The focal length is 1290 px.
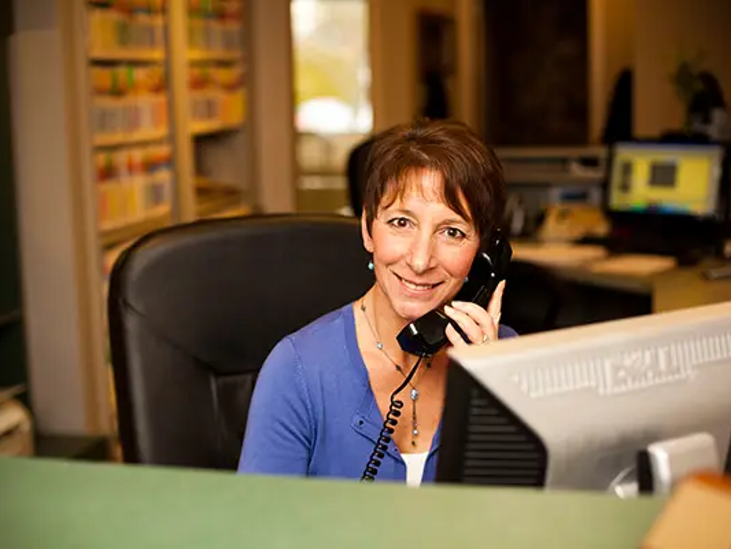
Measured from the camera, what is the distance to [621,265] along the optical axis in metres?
4.59

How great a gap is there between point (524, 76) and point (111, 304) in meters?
8.45

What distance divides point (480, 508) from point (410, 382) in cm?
93

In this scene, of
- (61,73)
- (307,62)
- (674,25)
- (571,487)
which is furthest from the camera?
(307,62)

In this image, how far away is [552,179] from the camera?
5.54 meters

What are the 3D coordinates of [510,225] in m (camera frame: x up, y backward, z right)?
(0.20, -5.41, 0.61)

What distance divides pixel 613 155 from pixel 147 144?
1.90 metres

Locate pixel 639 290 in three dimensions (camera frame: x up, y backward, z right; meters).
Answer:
(-0.05, -4.37, 0.93)

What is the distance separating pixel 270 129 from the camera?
21.0 ft

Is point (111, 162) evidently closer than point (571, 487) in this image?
No

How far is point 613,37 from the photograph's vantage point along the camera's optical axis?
991 centimetres

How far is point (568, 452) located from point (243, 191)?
17.4 ft

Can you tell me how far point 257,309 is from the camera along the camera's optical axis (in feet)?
7.55

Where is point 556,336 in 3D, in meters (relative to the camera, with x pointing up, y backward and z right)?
(-0.06, -1.18, 0.17)

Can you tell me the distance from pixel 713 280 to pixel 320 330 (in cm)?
251

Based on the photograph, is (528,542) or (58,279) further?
(58,279)

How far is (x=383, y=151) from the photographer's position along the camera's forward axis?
6.46 ft

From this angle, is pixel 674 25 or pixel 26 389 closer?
pixel 26 389

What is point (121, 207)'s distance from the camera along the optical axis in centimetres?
488

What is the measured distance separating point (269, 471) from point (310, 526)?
2.73ft

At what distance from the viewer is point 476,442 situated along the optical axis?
117 cm

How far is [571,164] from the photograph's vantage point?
5562 mm

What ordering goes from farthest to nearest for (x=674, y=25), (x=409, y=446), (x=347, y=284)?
(x=674, y=25) > (x=347, y=284) > (x=409, y=446)
